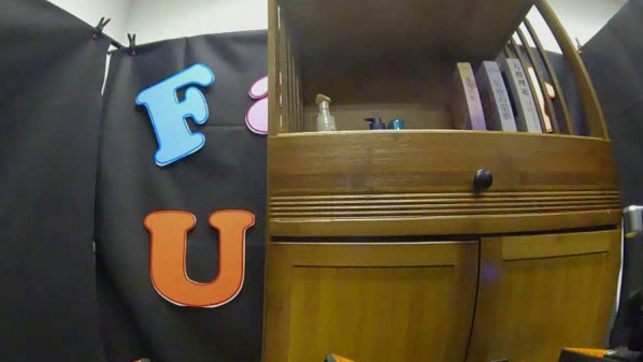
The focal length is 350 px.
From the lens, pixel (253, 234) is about 34.5 in away.
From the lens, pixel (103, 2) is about 46.0 in away.
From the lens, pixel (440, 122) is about 32.7 in away.
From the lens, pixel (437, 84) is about 33.1 in away.
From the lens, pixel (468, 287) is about 15.5 in away.
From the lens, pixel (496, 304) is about 15.3 in away.
